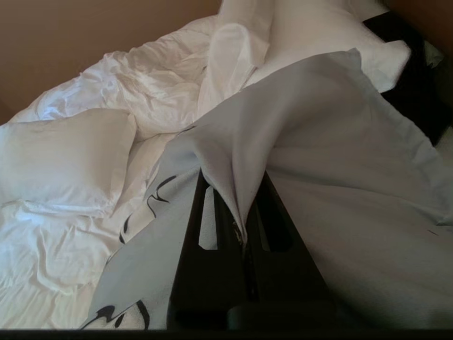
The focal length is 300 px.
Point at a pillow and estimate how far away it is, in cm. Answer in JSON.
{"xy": [54, 163], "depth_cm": 106.7}
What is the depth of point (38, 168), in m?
1.091
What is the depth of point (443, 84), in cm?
70.6
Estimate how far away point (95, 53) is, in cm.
234.2
